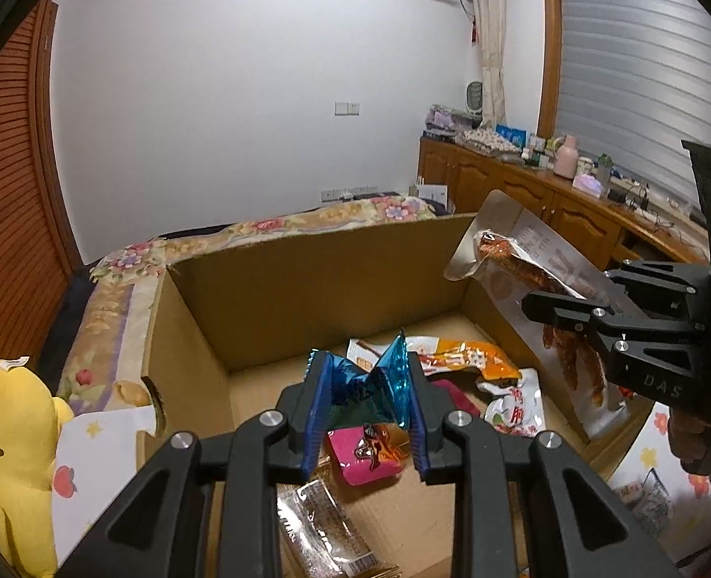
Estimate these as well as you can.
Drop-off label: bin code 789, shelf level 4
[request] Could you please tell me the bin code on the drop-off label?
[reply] The bin code on the drop-off label is 789.
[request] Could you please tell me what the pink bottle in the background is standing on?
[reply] The wooden cabinet
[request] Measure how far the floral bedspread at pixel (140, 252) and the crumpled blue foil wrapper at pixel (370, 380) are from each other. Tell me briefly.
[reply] Roughly 115.2 cm in a straight line.
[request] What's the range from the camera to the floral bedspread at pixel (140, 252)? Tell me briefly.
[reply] The depth is 91.0 cm.
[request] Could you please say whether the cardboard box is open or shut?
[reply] It is open
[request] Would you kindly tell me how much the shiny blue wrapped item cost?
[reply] Sorry, the photo can't show that
